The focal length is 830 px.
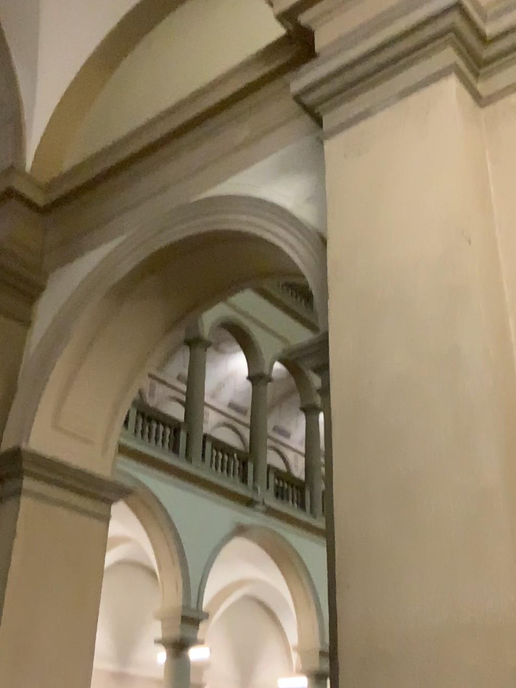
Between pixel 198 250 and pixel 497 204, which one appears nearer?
pixel 497 204

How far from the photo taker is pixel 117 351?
438 cm

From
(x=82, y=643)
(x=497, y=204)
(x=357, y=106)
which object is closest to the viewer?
(x=497, y=204)

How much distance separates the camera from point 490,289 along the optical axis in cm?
254

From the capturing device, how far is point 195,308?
4.40 m

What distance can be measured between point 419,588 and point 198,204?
220cm

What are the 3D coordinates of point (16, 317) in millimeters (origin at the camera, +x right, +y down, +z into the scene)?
(-1273, -143, 4389)

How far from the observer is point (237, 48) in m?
4.28

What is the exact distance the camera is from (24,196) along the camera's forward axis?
4728 millimetres

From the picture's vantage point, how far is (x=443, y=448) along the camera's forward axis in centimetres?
233

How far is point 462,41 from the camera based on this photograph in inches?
116

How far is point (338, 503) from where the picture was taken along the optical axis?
2.48 metres

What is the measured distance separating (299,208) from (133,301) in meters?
1.24

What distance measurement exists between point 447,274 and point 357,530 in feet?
2.69

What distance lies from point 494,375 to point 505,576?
0.58 metres

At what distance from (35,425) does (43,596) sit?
2.68 feet

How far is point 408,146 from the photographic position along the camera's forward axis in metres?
2.90

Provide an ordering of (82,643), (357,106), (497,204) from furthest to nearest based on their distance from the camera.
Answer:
(82,643), (357,106), (497,204)

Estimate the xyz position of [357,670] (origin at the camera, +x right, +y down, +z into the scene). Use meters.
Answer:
(0.27, 0.87, 2.21)

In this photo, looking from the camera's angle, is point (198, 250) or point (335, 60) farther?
point (198, 250)

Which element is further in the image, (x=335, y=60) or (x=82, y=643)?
(x=82, y=643)

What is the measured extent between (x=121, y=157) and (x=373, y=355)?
7.51 ft

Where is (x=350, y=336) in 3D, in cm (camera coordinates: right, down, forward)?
(30, -3, 272)
